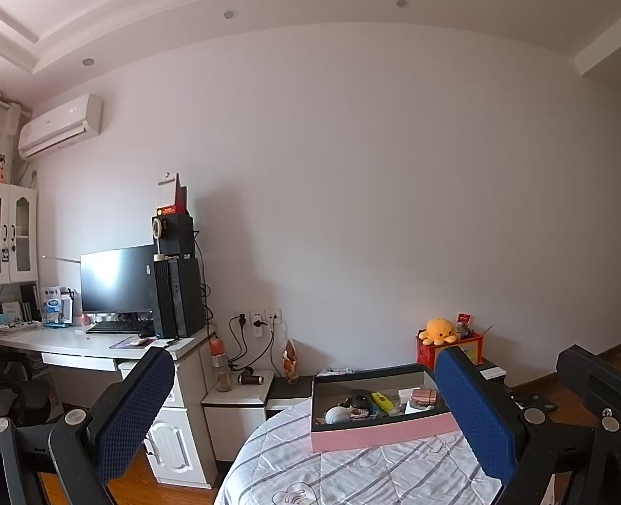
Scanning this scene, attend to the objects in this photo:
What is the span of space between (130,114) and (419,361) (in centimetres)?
235.0

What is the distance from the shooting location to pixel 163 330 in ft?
4.272

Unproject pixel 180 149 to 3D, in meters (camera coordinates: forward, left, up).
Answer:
(1.697, 0.766, 0.613)

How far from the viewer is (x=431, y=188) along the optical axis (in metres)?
1.664

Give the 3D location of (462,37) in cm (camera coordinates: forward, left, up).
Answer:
(169.2, -110.6, 154.3)

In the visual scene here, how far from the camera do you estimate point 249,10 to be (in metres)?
1.483

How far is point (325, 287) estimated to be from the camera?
164.6 cm

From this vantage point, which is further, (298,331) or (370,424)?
(298,331)

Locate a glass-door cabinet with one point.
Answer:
(4,232)

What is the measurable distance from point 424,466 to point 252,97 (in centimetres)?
188.9

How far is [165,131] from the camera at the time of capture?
67.12 inches

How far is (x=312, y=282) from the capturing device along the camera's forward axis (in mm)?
1648

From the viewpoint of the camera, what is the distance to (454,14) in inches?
59.76

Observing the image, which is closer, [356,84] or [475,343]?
[475,343]

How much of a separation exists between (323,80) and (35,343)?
87.61 inches

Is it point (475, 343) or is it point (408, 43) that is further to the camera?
point (408, 43)

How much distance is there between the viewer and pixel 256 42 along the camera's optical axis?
1712mm

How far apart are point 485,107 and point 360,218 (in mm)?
1169
